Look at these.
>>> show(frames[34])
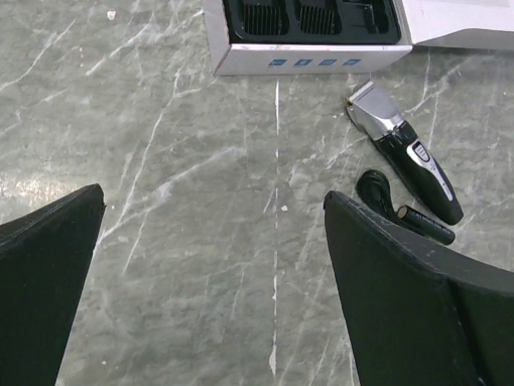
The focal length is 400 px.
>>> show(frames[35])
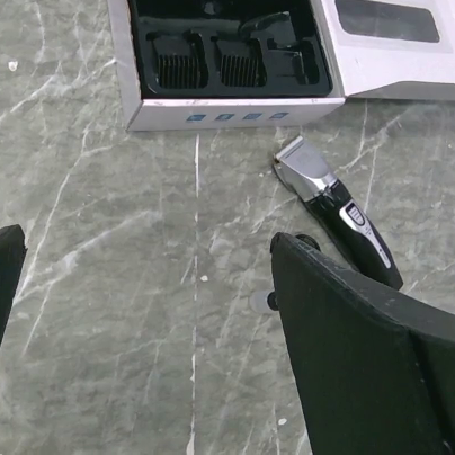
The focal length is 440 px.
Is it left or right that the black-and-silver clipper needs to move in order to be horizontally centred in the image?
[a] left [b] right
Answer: [a]
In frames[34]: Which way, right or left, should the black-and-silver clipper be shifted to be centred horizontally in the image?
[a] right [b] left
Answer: [b]
